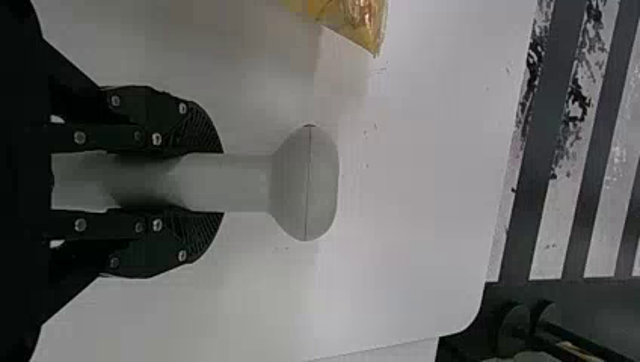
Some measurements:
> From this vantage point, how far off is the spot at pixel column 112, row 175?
roughly 18.4 centimeters
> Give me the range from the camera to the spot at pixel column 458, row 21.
roughly 33.3 centimeters
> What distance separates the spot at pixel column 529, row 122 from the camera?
roughly 174.7 centimeters
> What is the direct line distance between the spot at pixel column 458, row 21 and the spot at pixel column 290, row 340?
roughly 34.5 centimeters
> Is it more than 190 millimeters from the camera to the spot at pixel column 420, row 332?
yes
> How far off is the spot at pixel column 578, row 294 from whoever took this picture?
roughly 232.4 centimeters
